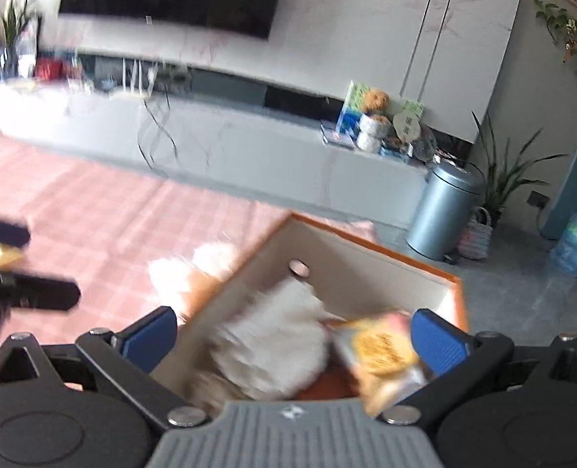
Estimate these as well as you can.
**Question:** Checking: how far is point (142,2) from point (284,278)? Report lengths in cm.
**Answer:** 169.9 cm

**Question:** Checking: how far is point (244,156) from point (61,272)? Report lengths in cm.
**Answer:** 130.9 cm

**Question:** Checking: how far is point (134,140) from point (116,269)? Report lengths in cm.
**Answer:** 138.4 cm

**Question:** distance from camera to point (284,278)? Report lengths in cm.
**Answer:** 45.0 cm

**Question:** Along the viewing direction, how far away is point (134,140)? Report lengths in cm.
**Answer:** 160.9 cm

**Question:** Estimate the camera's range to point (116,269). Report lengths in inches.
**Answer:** 16.8 in

